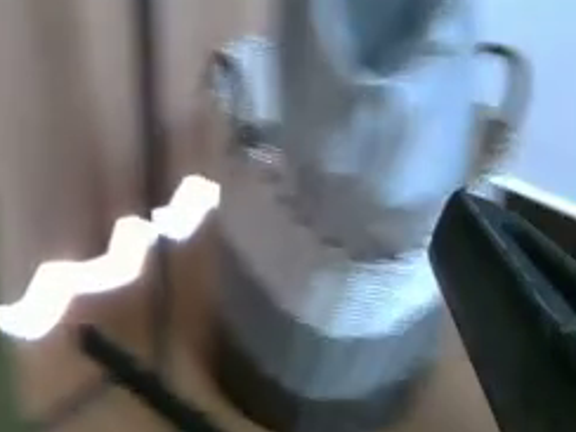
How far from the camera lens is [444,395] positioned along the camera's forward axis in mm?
1215

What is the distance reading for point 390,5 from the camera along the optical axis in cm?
68.8

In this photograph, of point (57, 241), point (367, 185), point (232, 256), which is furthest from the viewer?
point (57, 241)

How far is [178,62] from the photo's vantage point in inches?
49.82

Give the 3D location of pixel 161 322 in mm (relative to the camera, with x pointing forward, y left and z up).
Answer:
(1238, 204, -172)

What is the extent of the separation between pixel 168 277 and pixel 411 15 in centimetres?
74.7

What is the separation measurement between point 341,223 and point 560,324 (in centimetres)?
65.0

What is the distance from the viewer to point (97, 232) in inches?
51.26

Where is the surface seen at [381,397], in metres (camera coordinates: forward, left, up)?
(1.063, -0.118, -0.241)

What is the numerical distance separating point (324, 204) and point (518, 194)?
773mm

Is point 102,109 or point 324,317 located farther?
point 102,109

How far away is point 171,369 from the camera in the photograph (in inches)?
45.80

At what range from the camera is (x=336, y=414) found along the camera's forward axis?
1.064m

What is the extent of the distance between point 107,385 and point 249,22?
2.216 feet

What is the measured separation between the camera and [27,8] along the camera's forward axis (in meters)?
0.992

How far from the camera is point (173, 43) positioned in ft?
4.056

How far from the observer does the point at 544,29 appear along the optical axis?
1.334 m

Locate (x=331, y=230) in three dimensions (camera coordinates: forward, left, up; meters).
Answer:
(0.822, -0.041, -0.015)

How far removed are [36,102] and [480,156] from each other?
608mm

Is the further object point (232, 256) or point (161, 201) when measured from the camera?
point (161, 201)

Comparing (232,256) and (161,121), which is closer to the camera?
(232,256)

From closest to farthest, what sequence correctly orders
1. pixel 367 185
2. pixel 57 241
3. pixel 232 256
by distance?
pixel 367 185
pixel 232 256
pixel 57 241

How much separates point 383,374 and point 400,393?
73mm
